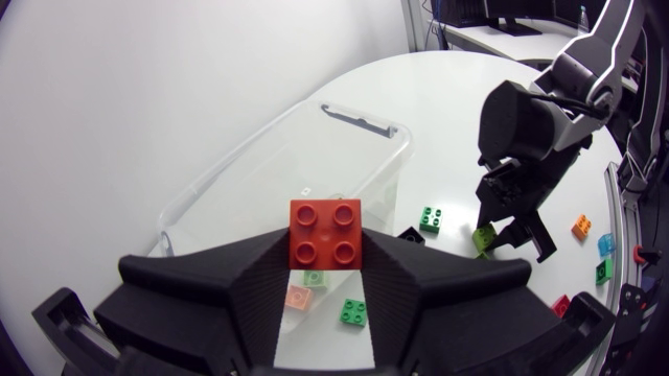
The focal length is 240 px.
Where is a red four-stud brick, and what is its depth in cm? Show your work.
Position in the image: (326, 230)
Opposite edges: (325, 198), (325, 269)
Span in pixels = 269 - 198 = 71 px
True span ≈ 3.1 cm
Distance = focal length · true span / span in pixels = 240 · 3.1 / 71 = 10.5 cm
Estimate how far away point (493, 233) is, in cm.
26.4
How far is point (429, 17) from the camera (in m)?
1.166
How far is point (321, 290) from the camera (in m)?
0.292
